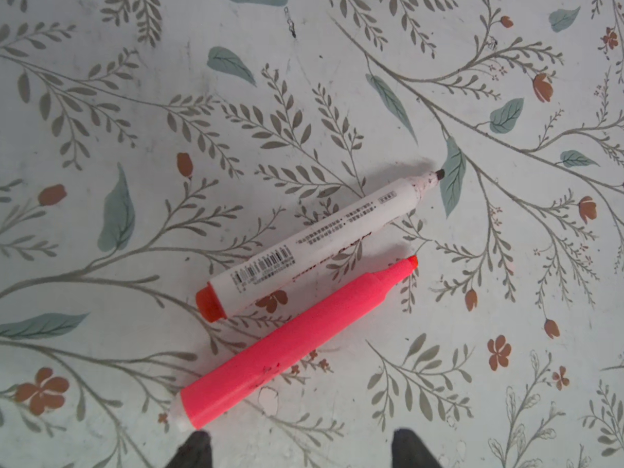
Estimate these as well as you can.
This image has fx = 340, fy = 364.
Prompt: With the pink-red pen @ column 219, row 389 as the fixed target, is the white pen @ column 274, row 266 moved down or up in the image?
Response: Down.

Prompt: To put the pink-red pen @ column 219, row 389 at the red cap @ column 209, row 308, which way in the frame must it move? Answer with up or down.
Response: Up.

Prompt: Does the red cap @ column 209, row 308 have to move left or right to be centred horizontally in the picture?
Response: Right.

